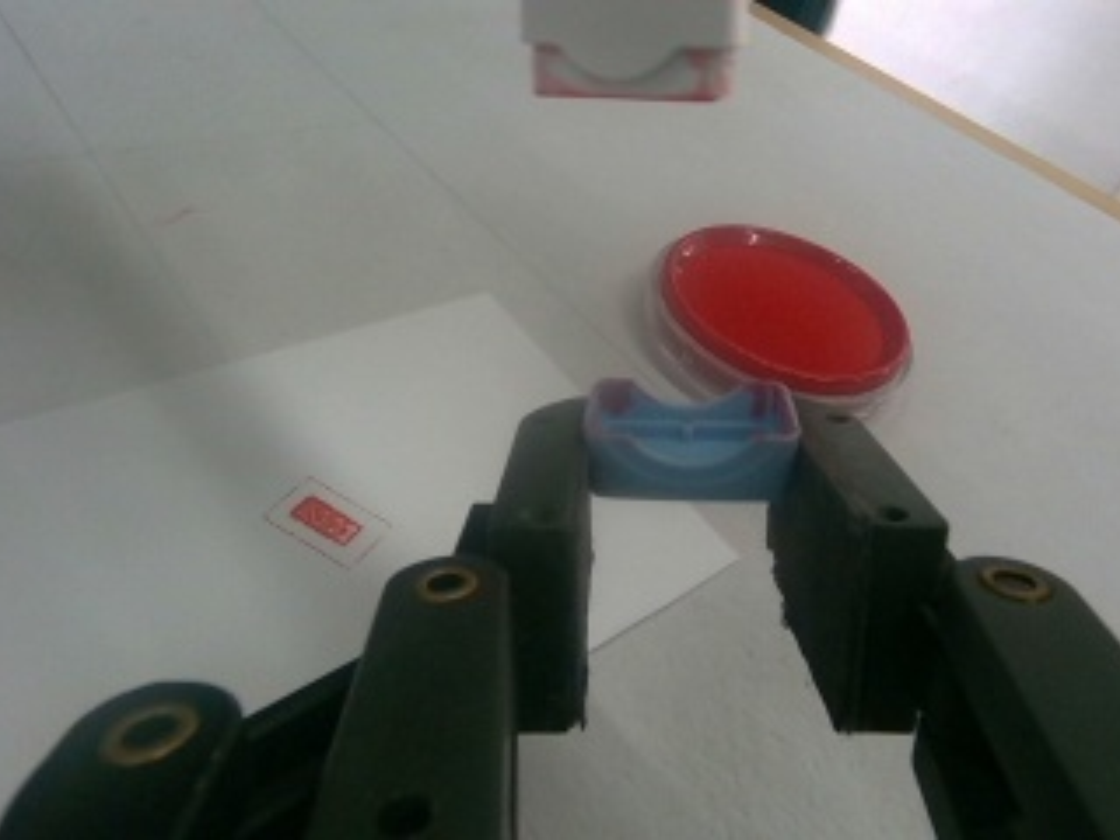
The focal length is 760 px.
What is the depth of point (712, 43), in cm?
8.4
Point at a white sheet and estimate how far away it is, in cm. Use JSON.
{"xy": [138, 526], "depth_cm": 14.3}
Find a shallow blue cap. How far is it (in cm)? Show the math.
Pixel: (687, 435)
Edges: (585, 438), (795, 443)
Apparent size = sqrt((795 - 585)^2 + (443 - 438)^2) = 210 px
Actual size ≈ 2.2 cm
Distance from the camera = focal length * actual size / apparent size = 760 * 2.2 / 210 = 8.0 cm
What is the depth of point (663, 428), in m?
0.08
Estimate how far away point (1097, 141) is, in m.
1.43
